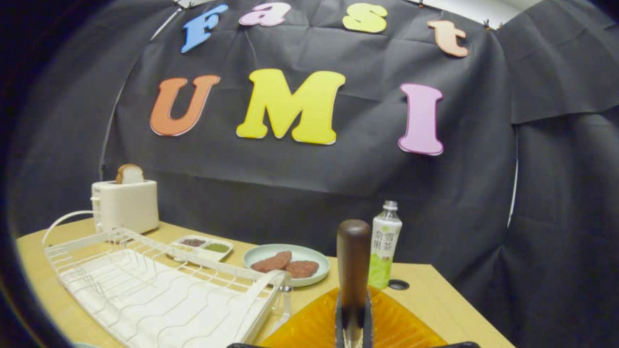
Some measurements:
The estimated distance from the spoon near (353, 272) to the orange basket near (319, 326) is 0.03 m.
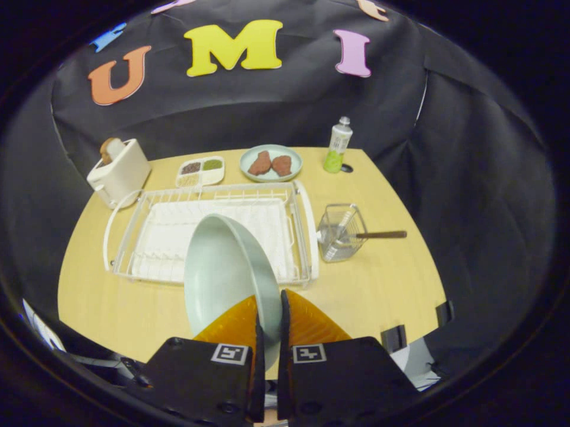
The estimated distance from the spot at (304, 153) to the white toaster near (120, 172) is 0.66 m.
